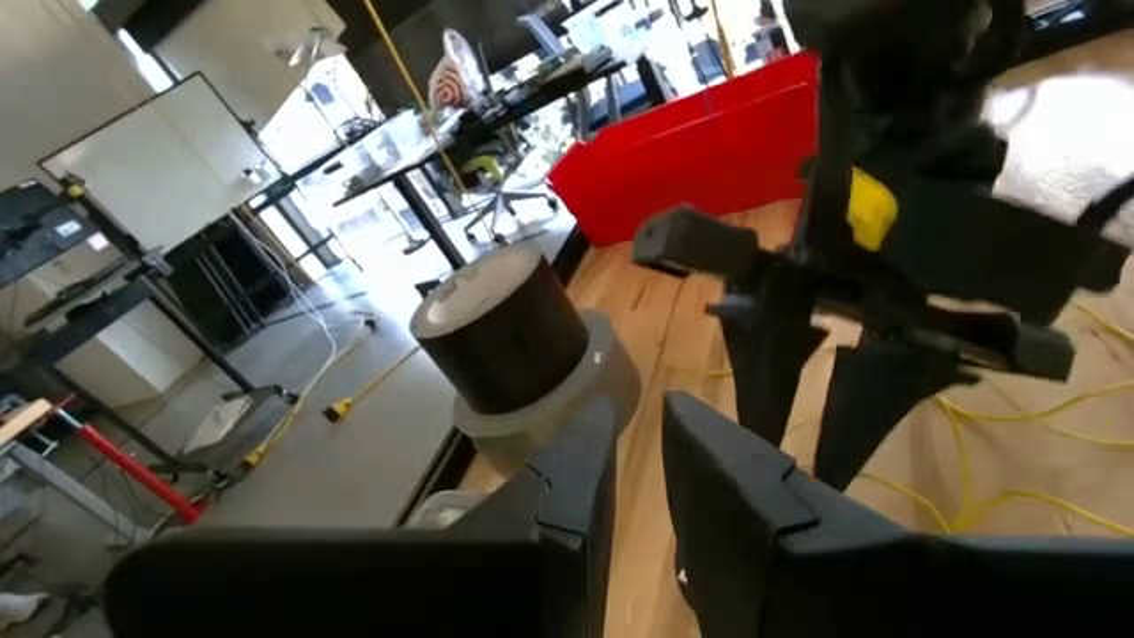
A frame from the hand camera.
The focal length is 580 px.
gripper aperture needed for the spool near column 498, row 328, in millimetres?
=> I'd put it at 99 mm.
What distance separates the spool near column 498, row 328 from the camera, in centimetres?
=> It's 36.4 cm away.
